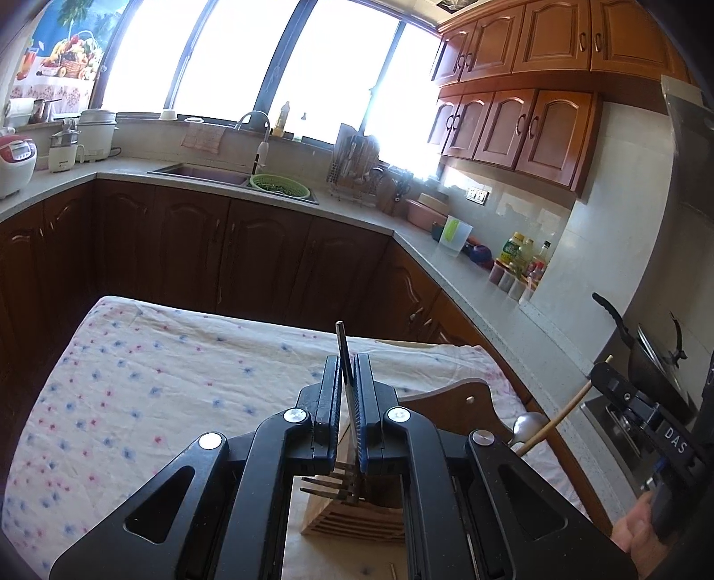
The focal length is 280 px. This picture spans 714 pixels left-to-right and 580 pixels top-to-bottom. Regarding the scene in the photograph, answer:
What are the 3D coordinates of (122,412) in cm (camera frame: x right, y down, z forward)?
(-24.0, 12.9, 20.5)

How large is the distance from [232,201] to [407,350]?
2.945 feet

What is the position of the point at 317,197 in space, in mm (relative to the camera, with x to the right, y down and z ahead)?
(-129, -464, 1287)

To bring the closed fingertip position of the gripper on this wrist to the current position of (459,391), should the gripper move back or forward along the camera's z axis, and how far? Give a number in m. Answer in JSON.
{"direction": "forward", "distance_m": 0.033}

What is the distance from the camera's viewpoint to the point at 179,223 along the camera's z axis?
38.83 inches

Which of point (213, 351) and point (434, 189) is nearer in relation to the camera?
point (213, 351)

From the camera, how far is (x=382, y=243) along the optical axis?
121.9 centimetres

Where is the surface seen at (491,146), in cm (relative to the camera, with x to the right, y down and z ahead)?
(66.7, -66.3, 98.4)

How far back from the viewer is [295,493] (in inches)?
8.51

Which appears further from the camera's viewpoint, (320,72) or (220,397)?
(320,72)

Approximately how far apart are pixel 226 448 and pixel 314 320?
1.307 meters

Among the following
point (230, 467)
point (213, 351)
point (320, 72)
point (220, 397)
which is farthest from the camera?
point (320, 72)

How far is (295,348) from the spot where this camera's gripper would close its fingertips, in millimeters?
284

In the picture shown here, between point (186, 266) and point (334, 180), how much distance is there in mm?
866

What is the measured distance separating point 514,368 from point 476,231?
1.112 metres

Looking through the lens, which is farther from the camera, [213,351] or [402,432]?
[213,351]

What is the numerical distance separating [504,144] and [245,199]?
1.114 meters

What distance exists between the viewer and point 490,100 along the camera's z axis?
95.9cm

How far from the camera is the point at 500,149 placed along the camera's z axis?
0.925m

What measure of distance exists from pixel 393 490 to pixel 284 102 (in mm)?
1685

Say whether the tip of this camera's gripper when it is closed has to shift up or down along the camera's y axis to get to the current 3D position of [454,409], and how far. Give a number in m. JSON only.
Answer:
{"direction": "down", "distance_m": 0.045}

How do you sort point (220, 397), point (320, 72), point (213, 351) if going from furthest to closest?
point (320, 72)
point (213, 351)
point (220, 397)

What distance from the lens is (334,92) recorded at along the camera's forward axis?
1.431 m

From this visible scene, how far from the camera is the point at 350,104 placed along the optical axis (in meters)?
1.489

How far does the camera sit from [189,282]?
3.685 ft

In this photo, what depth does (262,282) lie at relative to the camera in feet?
3.961

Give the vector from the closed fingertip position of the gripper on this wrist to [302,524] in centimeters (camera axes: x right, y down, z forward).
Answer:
(-3.7, 17.7, 5.4)
